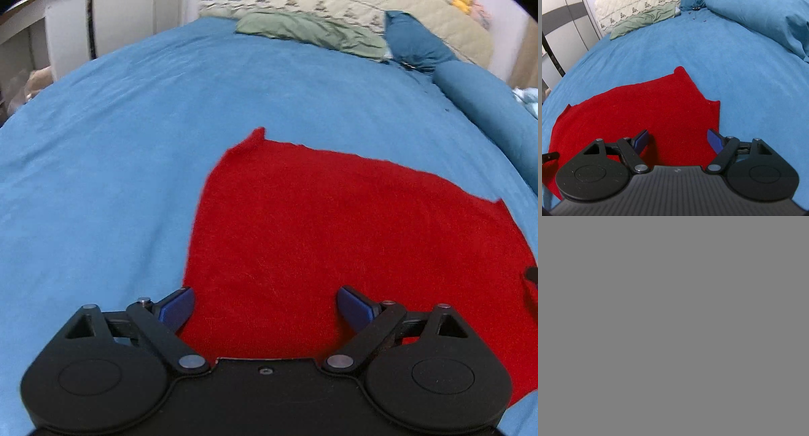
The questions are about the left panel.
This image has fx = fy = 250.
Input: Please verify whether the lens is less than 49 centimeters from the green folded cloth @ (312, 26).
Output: no
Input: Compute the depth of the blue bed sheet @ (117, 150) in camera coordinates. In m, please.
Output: Maybe 0.209 meters.
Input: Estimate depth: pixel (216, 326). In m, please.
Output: Roughly 0.124 meters.
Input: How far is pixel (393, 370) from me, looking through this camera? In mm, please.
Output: Pixel (393, 370) sits about 53 millimeters away.
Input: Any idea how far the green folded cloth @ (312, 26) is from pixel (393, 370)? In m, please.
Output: Around 1.090 meters, point to point.
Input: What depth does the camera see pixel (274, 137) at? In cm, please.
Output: 25.2 centimeters.
